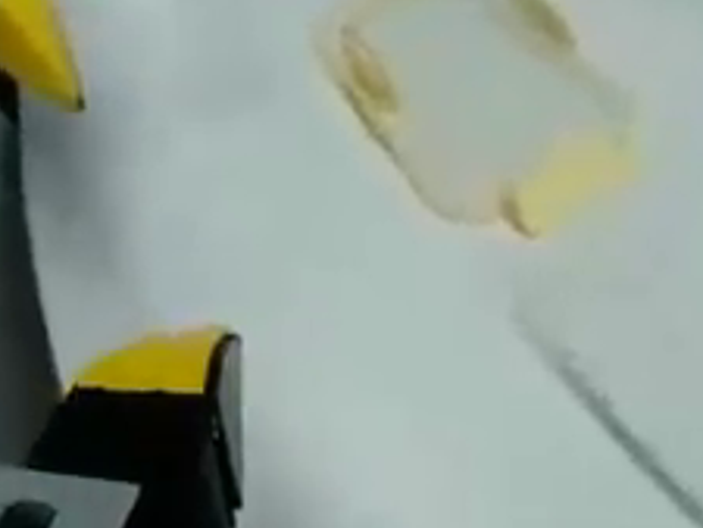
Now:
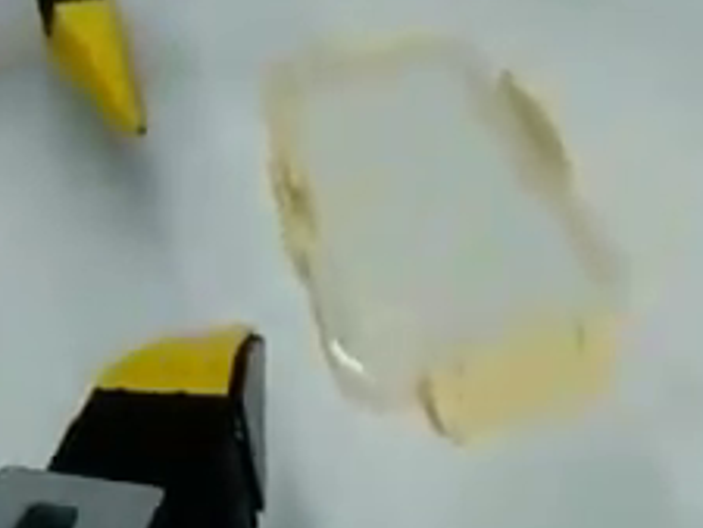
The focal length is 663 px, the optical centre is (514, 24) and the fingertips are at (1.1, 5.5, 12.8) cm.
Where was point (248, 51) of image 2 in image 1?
[291, 3]
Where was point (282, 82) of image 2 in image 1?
[329, 21]
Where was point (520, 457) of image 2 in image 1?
[585, 238]
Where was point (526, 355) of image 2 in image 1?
[573, 171]
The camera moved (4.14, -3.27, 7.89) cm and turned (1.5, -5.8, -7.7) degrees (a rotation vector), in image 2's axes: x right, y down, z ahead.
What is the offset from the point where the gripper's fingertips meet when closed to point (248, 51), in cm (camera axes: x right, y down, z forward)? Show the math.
In image 1: (291, 3)
Lens distortion: large, but it has little effect on this depth
With the camera's turn undone = (291, 3) rotated by (-1.5, 5.8, 7.7) degrees = (367, -4)
Parallax in x = 367 - 248 = 119 px
Pixels from centre = 367 - 514 = -147 px
Depth = (focal length * move right - pixels from centre * move ahead) / parallax = (663 * 4.14 - (-147) * 7.89) / 119 = (2744.82 - (-1159.83)) / 119 = 3904.65 / 119 = 32.8 cm
Right of the camera: about -14.0 cm
Down from the camera: about 1.4 cm
Offset = (right, down, depth) - fingertips = (-14.0, 1.4, 32.8) - (1.1, 5.5, 12.8) = (-15.1, -4.1, 20.0) cm
Between the fingers? no
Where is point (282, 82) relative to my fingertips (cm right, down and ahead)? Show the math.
In image 1: (329, 21)
Lens distortion: small
With the camera's turn undone = (329, 21) rotated by (-1.5, 5.8, 7.7) degrees = (400, 18)
Parallax in x = 400 - 282 = 118 px
Pixels from centre = 400 - 514 = -114 px
Depth = (focal length * move right - pixels from centre * move ahead) / parallax = (663 * 4.14 - (-114) * 7.89) / 118 = (2744.82 - (-899.46)) / 118 = 3644.28 / 118 = 30.9 cm
Right of the camera: about -11.3 cm
Down from the camera: about 2.8 cm
Offset = (right, down, depth) - fingertips = (-11.3, 2.8, 30.9) - (1.1, 5.5, 12.8) = (-12.4, -2.7, 18.1) cm
Between the fingers? no
